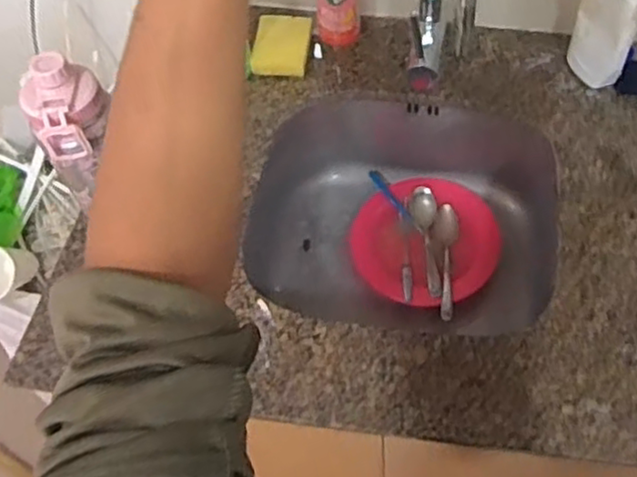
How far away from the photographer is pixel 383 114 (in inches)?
42.52

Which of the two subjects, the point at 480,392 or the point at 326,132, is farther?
the point at 326,132

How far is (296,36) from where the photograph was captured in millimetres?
967

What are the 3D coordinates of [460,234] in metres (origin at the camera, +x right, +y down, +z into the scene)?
(0.217, -0.006, 1.036)

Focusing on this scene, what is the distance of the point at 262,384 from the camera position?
29.39 inches

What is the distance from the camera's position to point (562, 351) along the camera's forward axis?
73.6 centimetres

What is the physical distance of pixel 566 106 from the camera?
900 mm

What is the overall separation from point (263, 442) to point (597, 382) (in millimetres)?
1002

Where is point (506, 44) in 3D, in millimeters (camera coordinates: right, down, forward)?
(285, -294, 990)

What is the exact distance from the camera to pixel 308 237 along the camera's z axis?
108.4 centimetres

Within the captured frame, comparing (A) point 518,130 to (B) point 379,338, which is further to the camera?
(A) point 518,130

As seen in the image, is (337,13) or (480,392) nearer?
(480,392)

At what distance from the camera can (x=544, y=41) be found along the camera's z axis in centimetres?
96.2

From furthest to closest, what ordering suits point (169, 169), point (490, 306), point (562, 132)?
point (490, 306) → point (562, 132) → point (169, 169)

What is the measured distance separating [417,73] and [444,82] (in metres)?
0.10

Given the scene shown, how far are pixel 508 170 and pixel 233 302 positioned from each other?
1.552 feet

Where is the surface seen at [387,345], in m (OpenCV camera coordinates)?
(0.076, 0.115, 0.758)

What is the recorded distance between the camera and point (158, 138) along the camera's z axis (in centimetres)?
32.0

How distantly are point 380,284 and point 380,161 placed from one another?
0.23 m

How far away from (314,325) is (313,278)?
0.28 meters

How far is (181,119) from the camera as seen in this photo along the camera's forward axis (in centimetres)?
32.0

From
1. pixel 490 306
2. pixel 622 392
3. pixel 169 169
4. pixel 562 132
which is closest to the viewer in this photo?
pixel 169 169

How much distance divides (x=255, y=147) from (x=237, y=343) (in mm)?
582
